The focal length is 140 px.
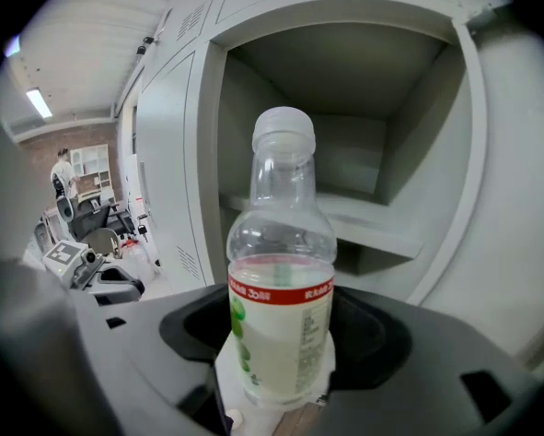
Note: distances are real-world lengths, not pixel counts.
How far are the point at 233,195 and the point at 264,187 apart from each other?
0.152 metres

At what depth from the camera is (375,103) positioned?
0.698ft

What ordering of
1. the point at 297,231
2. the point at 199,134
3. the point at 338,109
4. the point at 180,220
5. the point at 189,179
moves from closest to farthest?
the point at 297,231 < the point at 199,134 < the point at 189,179 < the point at 180,220 < the point at 338,109

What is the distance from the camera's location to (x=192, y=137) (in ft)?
0.458

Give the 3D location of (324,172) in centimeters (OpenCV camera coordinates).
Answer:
(17.9, -15.5, 44.4)

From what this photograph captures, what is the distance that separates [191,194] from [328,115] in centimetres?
46.4

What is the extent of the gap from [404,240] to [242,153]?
27.5 centimetres

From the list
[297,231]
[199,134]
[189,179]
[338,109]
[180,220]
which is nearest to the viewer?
[297,231]

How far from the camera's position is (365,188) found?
0.387 meters

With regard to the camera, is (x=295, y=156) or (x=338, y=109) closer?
(x=295, y=156)

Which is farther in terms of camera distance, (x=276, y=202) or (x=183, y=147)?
(x=183, y=147)

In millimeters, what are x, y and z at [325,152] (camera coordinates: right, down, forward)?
(177, -220, 421)

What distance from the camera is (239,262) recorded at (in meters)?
0.065

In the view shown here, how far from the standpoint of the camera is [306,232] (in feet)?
0.204

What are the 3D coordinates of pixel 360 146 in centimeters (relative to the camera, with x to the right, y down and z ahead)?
(27.4, -22.6, 35.8)

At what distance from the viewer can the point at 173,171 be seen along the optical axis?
0.181m

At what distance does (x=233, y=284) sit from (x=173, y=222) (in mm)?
234

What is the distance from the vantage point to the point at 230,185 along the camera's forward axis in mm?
238

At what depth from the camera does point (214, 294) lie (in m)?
0.067

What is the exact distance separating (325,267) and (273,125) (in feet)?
0.268

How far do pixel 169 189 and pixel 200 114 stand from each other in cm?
13.3

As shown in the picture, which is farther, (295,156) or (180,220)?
(180,220)

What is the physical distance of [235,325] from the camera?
2.52 inches
